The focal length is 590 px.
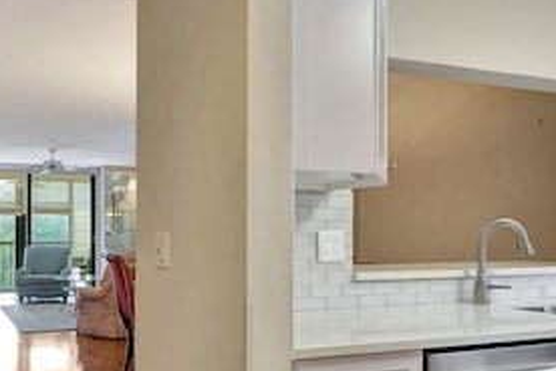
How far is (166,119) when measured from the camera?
1.97 metres

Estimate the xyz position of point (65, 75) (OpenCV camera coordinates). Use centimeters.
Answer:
(-158, -81, 424)

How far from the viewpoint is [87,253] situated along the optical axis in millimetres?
10673

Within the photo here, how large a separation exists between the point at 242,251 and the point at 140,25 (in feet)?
3.85

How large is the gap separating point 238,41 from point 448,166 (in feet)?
8.81

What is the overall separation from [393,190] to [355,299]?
1.88 metres

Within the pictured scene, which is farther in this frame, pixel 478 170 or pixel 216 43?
pixel 478 170

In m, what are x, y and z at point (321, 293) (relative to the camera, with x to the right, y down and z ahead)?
(0.15, 0.41, 2.28)

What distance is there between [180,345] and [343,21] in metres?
1.09

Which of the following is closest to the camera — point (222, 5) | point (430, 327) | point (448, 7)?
point (222, 5)

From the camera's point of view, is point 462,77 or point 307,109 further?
point 462,77

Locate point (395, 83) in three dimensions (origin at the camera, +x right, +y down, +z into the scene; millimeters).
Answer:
(734, -656, 4151)

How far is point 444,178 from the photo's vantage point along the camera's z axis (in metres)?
3.97

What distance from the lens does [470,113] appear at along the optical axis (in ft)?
12.9

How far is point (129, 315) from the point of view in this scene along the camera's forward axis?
14.6 feet

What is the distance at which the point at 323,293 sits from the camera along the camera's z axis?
2.28m

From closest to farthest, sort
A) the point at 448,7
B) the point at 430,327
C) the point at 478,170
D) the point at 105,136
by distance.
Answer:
the point at 430,327 < the point at 448,7 < the point at 478,170 < the point at 105,136

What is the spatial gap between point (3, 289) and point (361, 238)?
8.06m

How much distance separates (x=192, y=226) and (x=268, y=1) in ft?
2.19

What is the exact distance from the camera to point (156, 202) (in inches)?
81.1

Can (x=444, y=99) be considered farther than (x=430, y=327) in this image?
Yes

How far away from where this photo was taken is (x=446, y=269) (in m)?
2.75

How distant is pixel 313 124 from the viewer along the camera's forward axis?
176 cm
